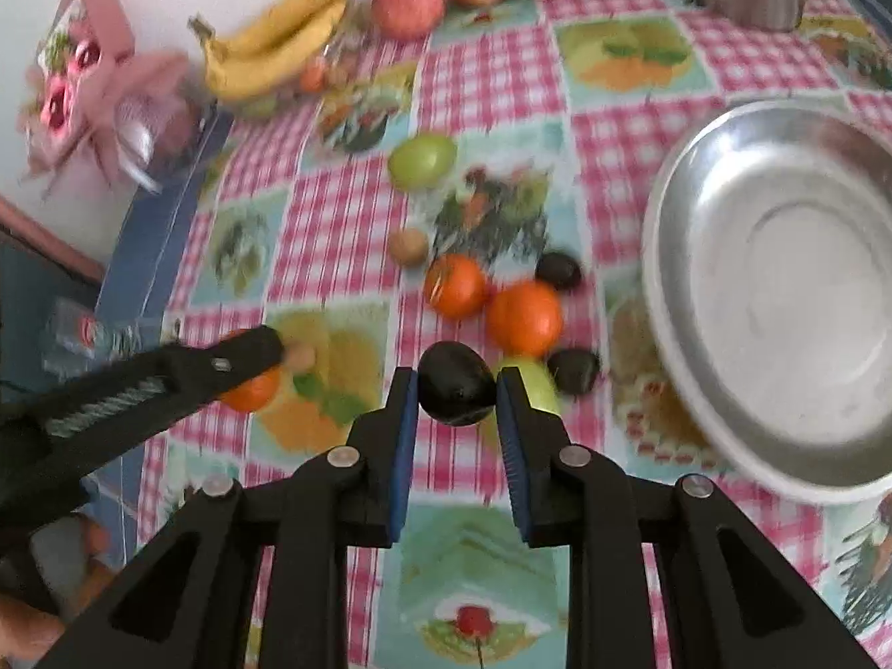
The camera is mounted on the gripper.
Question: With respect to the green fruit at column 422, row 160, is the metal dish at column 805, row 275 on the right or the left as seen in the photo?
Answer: right

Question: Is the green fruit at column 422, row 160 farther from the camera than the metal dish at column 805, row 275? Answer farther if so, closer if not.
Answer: farther

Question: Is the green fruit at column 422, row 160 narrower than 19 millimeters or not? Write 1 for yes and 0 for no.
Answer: 0

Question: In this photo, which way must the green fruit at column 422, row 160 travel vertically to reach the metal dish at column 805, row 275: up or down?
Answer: down

